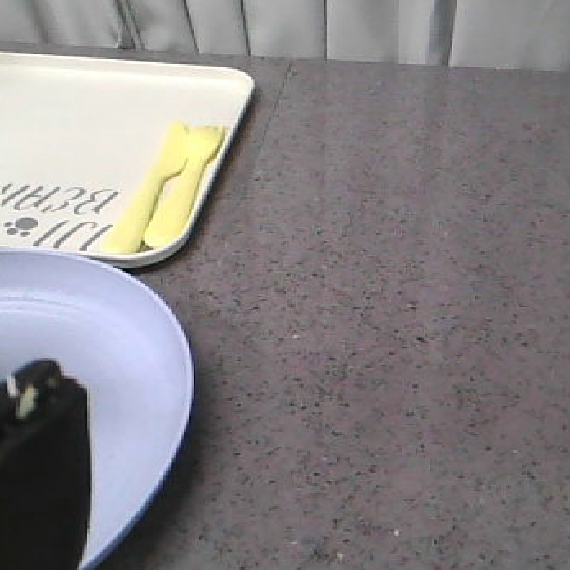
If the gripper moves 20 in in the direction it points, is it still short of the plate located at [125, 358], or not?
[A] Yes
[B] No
B
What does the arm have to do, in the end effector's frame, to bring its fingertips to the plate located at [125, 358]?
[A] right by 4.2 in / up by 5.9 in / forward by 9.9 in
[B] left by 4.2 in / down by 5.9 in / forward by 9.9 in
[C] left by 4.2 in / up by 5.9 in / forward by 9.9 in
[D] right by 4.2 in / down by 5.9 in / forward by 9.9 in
B
